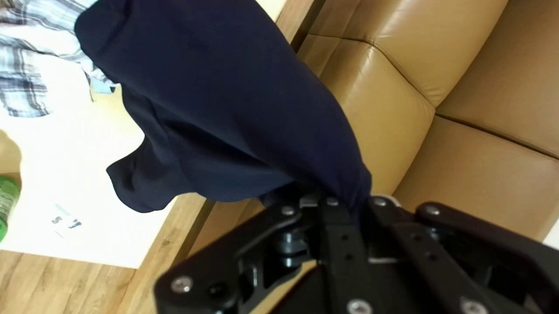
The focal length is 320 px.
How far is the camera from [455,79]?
1.172 m

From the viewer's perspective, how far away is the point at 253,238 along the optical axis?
10.4cm

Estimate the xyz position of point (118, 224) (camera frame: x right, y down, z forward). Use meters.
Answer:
(-0.385, 0.158, 0.755)

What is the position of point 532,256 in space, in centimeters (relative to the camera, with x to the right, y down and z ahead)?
(7.4, 2.9, 9.5)

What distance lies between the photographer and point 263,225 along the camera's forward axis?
0.363 feet

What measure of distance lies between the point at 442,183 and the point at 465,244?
116.3 centimetres

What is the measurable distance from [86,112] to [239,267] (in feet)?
2.211

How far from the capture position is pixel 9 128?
0.590 metres

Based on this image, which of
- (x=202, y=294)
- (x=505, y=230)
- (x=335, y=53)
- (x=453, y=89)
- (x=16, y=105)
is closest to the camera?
(x=202, y=294)

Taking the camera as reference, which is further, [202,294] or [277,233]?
[277,233]

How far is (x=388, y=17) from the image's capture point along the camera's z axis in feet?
3.026

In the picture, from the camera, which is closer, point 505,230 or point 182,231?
point 505,230

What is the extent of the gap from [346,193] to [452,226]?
43 mm

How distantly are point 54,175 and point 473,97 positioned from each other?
1.276 metres

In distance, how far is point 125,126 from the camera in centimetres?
68.3

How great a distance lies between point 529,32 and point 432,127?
426 mm

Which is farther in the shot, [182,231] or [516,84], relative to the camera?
[182,231]

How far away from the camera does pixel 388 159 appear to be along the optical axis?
3.780 ft

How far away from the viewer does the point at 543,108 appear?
101.6cm

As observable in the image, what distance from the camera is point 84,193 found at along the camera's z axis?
2.274ft

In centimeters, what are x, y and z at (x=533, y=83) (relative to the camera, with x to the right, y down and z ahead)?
(81.8, -24.1, 104.0)

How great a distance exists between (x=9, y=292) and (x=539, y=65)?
1970 mm

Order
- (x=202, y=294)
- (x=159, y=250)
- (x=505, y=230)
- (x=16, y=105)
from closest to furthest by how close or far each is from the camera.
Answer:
(x=202, y=294), (x=505, y=230), (x=16, y=105), (x=159, y=250)
